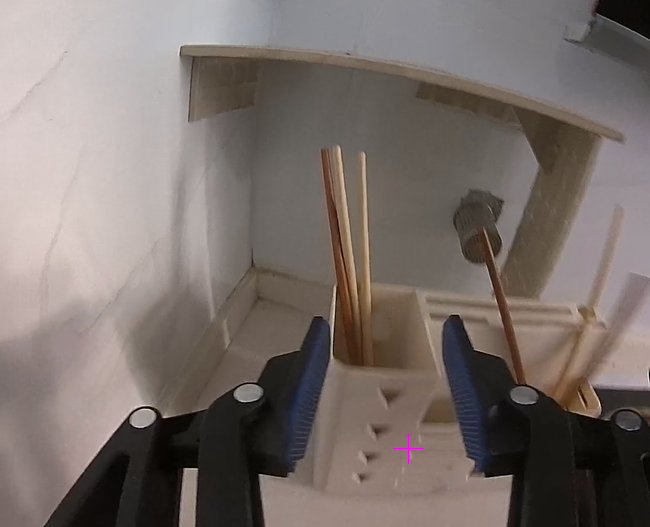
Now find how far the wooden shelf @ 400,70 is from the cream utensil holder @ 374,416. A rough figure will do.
19 centimetres
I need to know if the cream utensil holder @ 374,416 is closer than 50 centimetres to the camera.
yes
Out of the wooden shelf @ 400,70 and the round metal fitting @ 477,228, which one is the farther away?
the round metal fitting
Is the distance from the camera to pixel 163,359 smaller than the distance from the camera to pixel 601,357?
no
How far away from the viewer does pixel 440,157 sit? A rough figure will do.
33 centimetres
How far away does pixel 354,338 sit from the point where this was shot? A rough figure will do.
23 centimetres
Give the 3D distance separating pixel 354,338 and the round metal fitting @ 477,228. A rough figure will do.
16 centimetres
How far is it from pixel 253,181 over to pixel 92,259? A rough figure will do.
24 centimetres
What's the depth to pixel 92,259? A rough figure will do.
18 centimetres
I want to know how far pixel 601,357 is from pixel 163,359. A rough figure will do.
35 centimetres
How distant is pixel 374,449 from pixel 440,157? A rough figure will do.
27 centimetres
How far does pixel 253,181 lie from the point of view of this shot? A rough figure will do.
39 centimetres
